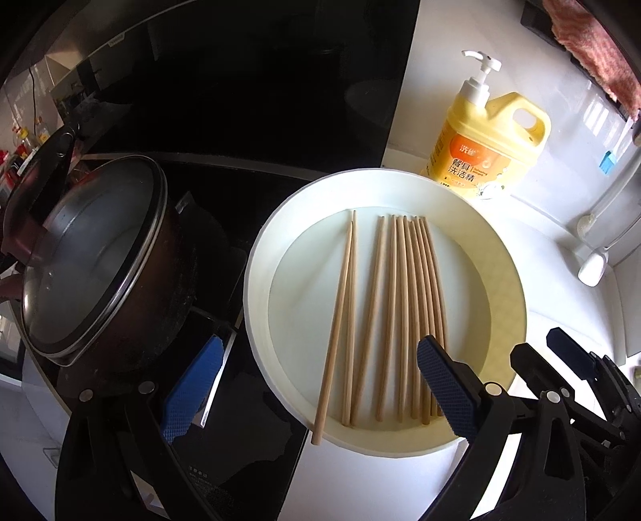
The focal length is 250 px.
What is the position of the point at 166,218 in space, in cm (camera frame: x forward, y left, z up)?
(14.4, 10.7, 3.4)

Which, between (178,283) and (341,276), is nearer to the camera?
(178,283)

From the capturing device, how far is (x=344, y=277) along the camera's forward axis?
0.250 m

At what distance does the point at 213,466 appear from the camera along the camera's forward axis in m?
0.177

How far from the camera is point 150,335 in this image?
14.5 centimetres

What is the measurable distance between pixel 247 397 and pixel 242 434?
0.140ft

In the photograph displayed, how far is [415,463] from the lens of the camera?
0.616 feet

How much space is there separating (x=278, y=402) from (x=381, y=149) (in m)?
0.321

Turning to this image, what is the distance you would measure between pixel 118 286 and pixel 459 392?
0.169 m

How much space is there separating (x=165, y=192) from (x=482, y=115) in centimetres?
31.6

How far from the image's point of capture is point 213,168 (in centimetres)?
36.4

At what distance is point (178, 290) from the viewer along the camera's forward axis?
169mm

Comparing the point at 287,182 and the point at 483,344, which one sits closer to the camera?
the point at 483,344

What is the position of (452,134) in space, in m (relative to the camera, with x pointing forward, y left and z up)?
(0.229, -0.156, 0.158)

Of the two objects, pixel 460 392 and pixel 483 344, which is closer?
pixel 460 392

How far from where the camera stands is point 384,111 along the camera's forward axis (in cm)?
23.8

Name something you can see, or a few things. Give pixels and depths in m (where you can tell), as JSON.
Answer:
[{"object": "shallow white round dish", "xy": [256, 280], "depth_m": 0.211}, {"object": "glass lid", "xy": [92, 261]}]

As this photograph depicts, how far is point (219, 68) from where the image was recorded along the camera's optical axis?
22.1 centimetres
